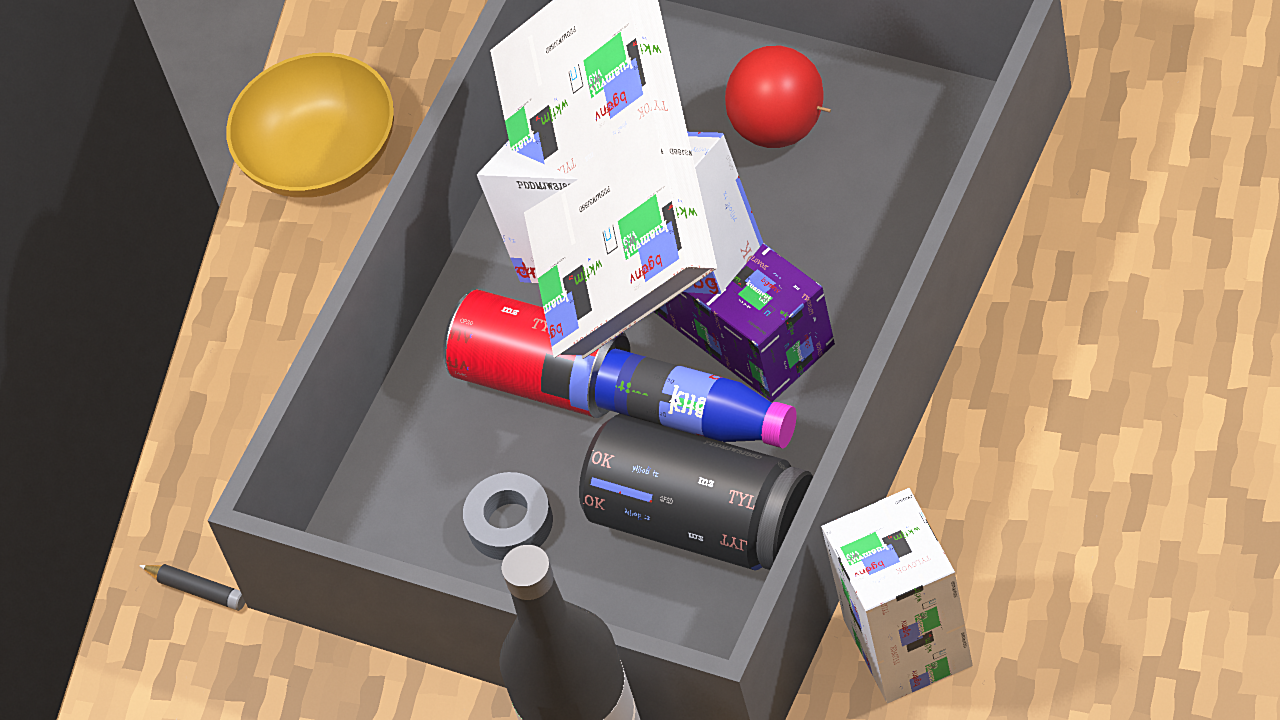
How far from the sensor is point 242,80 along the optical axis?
451.9cm

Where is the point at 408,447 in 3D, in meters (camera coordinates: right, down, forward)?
(-0.167, 0.063, 3.099)

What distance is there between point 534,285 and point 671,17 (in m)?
0.259

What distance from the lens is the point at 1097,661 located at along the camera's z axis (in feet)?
9.569

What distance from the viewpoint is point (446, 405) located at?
3.114 m

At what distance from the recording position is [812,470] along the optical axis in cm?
303.3

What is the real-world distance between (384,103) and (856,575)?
0.629 metres

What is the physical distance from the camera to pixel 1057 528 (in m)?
2.979

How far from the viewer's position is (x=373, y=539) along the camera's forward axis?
3.060 metres

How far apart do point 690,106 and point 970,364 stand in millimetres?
322

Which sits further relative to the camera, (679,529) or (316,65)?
(316,65)

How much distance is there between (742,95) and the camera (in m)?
3.144

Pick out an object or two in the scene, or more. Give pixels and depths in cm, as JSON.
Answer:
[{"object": "bottle", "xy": [690, 400], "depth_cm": 296.8}, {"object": "jar", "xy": [690, 491], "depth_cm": 295.1}]

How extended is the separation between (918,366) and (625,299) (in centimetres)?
22.0

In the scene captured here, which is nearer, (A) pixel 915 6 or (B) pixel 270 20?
(A) pixel 915 6

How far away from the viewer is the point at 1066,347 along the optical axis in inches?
120.48

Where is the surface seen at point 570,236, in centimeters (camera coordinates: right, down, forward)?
(-4.8, -8.6, 299.4)

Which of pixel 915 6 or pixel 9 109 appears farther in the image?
pixel 9 109
